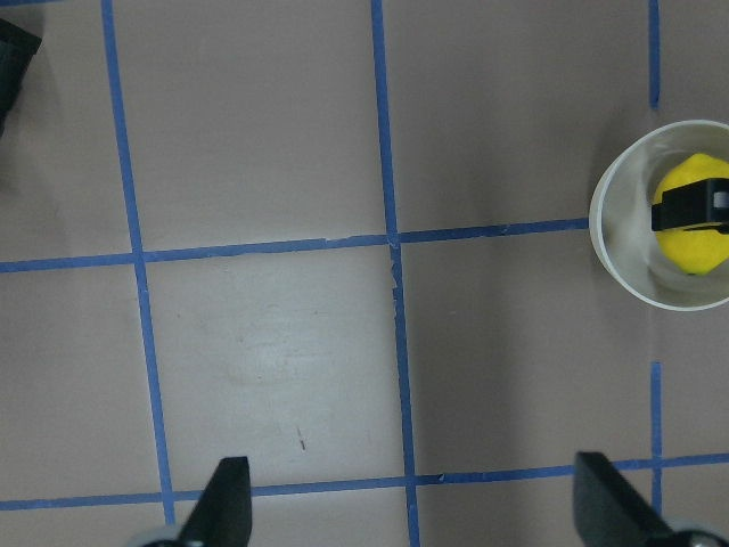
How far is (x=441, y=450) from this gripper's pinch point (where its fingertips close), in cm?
37.7

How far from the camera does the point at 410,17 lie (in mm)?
465

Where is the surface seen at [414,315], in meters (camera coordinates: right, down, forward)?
(0.044, 0.037, 0.498)

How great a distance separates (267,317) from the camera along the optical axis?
499mm

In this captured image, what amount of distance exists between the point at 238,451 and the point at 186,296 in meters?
0.160

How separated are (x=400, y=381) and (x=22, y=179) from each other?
39.8 cm

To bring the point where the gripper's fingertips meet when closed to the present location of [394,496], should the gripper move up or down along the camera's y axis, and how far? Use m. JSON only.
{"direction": "down", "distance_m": 0.160}

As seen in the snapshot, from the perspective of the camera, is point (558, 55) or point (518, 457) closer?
point (558, 55)

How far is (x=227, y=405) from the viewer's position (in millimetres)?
511

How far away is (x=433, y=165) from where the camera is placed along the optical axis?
48.1 cm

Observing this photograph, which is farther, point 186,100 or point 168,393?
point 168,393

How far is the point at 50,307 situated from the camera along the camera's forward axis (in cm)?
50.0

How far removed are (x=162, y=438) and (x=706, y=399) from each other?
20.80 inches

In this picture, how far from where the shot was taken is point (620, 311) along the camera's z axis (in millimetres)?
497

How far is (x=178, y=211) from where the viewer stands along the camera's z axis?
1.602 ft

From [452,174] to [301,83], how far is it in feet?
0.521

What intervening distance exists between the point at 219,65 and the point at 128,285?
219 millimetres

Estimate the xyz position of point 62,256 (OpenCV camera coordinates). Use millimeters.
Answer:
(-286, -17, 494)

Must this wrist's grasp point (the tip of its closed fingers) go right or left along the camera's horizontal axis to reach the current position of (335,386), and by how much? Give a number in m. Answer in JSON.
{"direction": "left", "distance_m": 0.043}

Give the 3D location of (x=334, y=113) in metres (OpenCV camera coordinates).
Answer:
(-0.030, -0.146, 0.476)

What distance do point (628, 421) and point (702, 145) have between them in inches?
10.27

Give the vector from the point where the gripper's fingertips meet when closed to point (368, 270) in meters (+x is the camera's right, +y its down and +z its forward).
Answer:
(-0.012, -0.062, 0.333)

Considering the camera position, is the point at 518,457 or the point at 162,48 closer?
the point at 162,48

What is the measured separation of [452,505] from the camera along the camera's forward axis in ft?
1.710

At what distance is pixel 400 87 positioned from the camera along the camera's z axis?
47.3 centimetres
